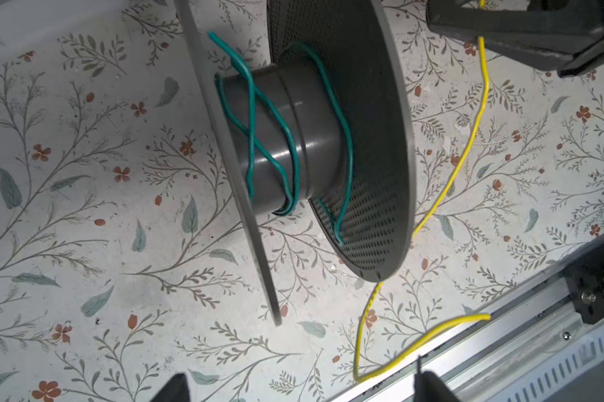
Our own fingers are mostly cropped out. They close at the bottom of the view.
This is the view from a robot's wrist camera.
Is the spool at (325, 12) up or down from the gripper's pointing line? up
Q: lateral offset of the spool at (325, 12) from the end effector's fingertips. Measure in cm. 1.3 cm to the right
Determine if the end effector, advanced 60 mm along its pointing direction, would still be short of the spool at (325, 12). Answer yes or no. yes
